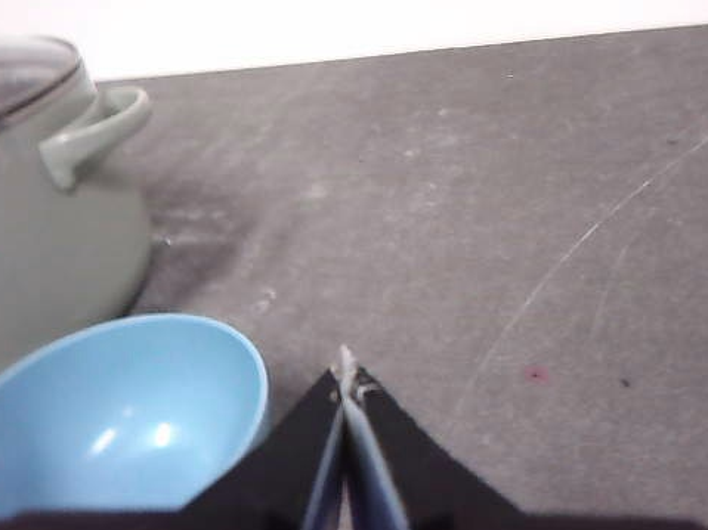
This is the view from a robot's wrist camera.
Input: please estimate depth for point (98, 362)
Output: 28.7 centimetres
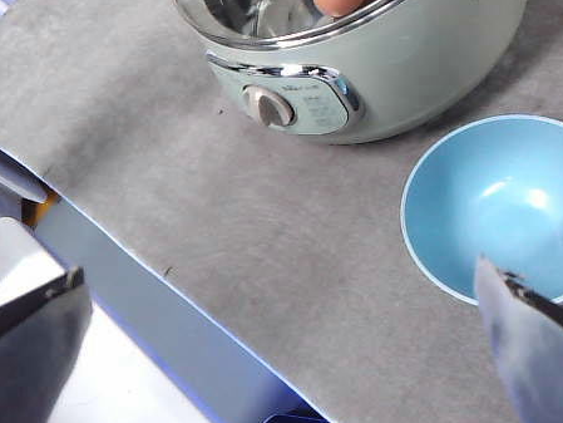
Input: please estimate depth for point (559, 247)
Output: 34.0 centimetres
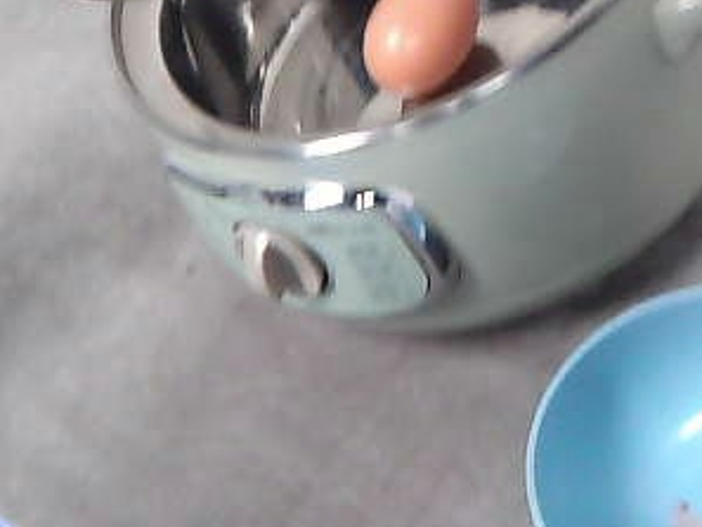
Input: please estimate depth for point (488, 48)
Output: 48.7 centimetres
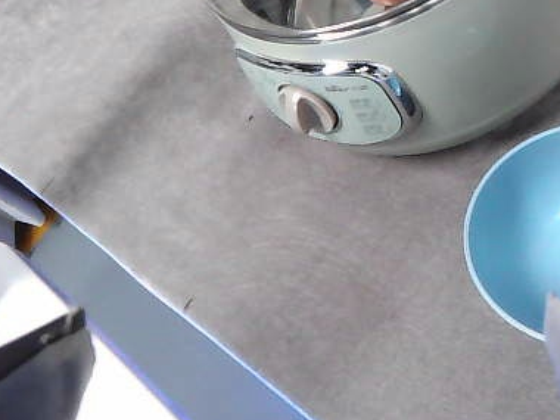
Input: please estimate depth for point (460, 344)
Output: 37.0 centimetres
